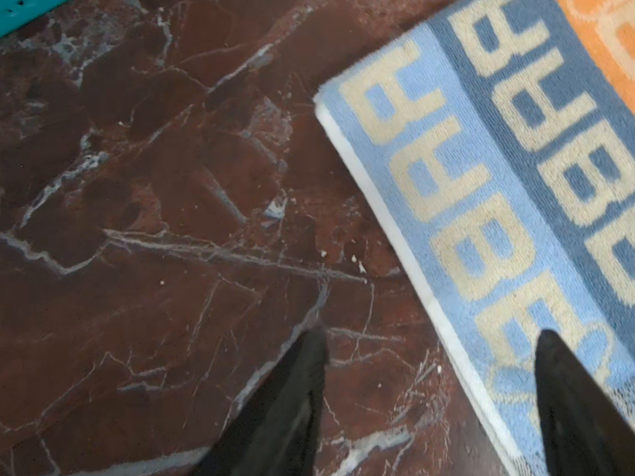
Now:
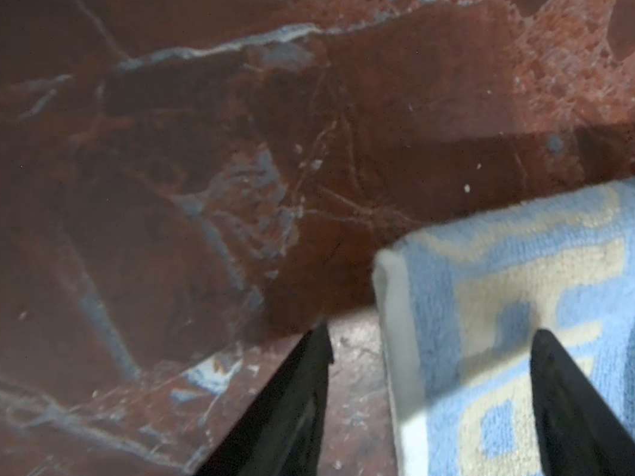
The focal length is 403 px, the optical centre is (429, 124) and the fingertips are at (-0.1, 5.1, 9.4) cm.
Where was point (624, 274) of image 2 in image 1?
[423, 55]
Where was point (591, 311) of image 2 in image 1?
[425, 85]
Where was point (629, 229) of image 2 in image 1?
[412, 34]
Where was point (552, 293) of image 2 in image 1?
[390, 77]
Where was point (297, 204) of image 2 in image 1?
[287, 115]
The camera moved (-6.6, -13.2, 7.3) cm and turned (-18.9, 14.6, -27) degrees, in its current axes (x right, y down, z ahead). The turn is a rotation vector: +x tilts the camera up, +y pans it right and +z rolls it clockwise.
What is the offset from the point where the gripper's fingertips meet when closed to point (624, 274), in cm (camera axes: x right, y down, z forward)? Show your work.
In image 1: (423, 55)
Lens distortion: small
Without the rotation = (423, 55) rotated by (18.9, -14.6, 27) degrees = (386, -116)
Disparity in y = -116 - 274 = -390 px
Pixels from centre = -116 - 124 = -240 px
Depth = (focal length · move down - pixels from centre · move ahead) / disparity = (403 · (-13.2) - (-240) · 7.3) / (-390) = (-5319.6 - (-1752)) / (-390) = -3567.6 / (-390) = 9.1 cm
Right of the camera ≈ 4.4 cm
Down from the camera ≈ 3.2 cm
Offset = (right, down, depth) - fingertips = (4.4, 3.2, 9.1) - (-0.1, 5.1, 9.4) = (4.5, -1.9, -0.3) cm
Would closing now pinch that exact spot? no
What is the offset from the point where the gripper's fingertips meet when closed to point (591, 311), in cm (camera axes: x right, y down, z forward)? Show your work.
In image 1: (425, 85)
Lens distortion: small
Without the rotation = (425, 85) rotated by (18.9, -14.6, 27) degrees = (372, -81)
Disparity in y = -81 - 311 = -392 px
Pixels from centre = -81 - 124 = -205 px
Depth = (focal length · move down - pixels from centre · move ahead) / disparity = (403 · (-13.2) - (-205) · 7.3) / (-392) = (-5319.6 - (-1496.5)) / (-392) = -3823.1 / (-392) = 9.8 cm
Right of the camera ≈ 3.9 cm
Down from the camera ≈ 4.2 cm
Offset = (right, down, depth) - fingertips = (3.9, 4.2, 9.8) - (-0.1, 5.1, 9.4) = (4.0, -0.9, 0.4) cm
Would closing now pinch that exact spot? maybe
